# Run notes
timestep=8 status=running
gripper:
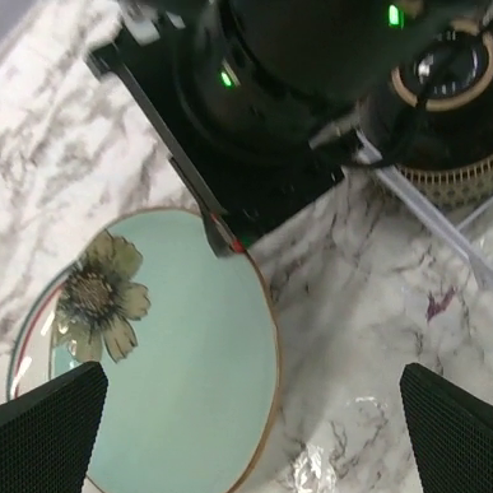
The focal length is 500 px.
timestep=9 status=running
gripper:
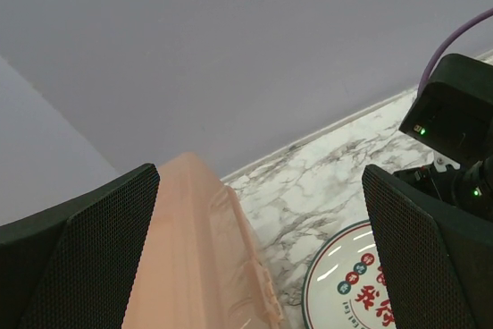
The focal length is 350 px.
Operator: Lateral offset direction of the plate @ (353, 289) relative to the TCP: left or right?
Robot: right
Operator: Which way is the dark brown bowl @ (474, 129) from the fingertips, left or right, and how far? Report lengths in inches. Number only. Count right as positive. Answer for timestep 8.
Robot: +4.5
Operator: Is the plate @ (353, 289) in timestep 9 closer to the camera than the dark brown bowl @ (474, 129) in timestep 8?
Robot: No
